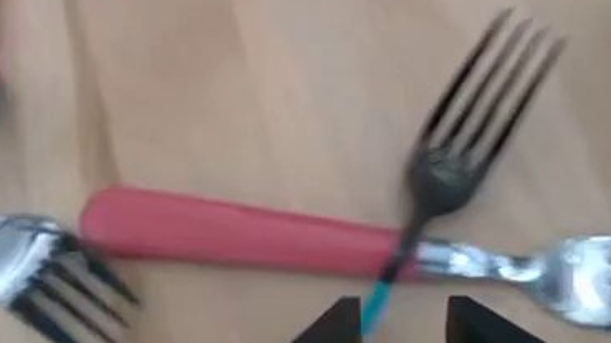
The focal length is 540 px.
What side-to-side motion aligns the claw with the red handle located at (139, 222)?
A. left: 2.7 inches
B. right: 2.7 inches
A. left: 2.7 inches
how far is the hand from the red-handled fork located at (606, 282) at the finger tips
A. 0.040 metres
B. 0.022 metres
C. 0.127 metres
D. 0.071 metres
D. 0.071 metres
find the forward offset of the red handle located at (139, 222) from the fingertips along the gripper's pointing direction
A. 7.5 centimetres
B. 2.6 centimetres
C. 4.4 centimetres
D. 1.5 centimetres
C. 4.4 centimetres
